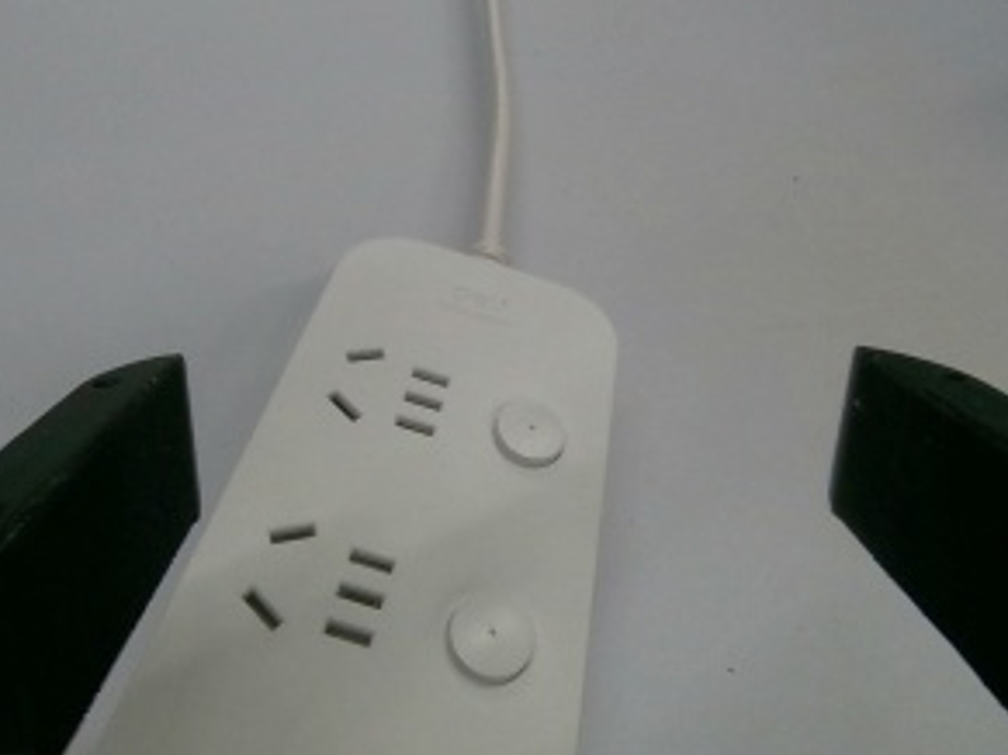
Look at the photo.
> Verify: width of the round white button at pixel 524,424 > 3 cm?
No
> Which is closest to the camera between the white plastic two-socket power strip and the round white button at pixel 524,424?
white plastic two-socket power strip
